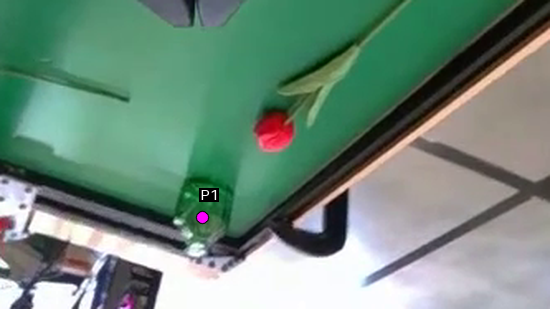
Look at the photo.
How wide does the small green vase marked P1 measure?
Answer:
6.4 centimetres
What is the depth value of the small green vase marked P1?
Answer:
62.1 centimetres
